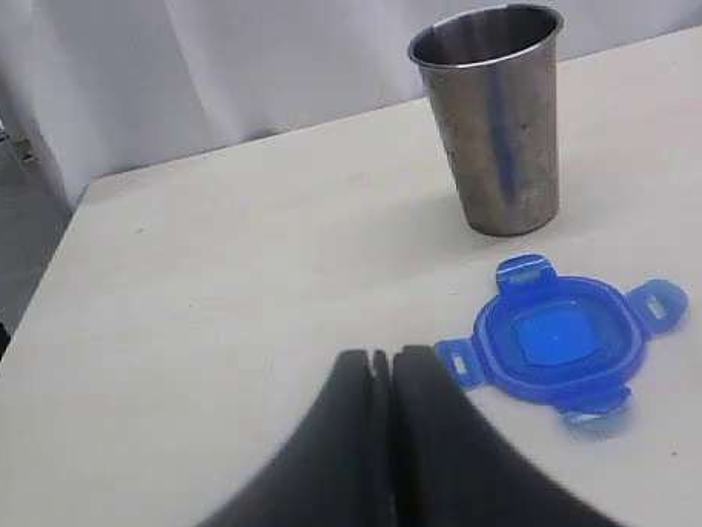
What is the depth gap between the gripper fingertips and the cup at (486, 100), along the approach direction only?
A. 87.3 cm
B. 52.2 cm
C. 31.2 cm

C. 31.2 cm

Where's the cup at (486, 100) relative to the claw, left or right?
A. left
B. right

B. right

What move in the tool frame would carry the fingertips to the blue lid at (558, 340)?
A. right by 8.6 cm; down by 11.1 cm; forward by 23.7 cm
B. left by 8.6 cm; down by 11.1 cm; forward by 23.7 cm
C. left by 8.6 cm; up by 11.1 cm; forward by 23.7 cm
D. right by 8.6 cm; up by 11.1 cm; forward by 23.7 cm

A. right by 8.6 cm; down by 11.1 cm; forward by 23.7 cm

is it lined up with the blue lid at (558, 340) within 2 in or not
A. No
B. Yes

A. No

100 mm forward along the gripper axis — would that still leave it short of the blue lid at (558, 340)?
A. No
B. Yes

B. Yes

